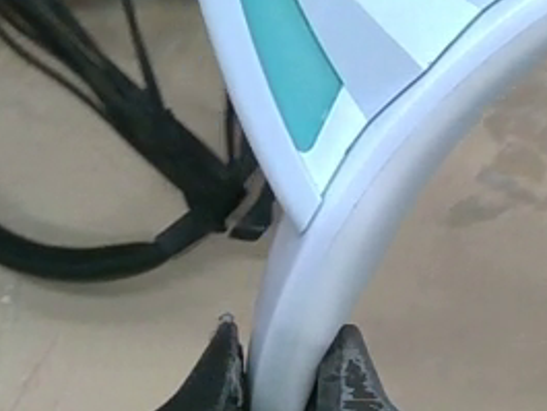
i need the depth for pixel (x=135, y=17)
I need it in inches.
roughly 16.5 inches
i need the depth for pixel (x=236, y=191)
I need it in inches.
roughly 14.6 inches
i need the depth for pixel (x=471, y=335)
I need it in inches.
roughly 16.4 inches
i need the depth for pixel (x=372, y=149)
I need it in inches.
roughly 4.3 inches
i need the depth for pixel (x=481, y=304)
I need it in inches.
roughly 16.5 inches
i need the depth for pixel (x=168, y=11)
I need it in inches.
roughly 16.8 inches
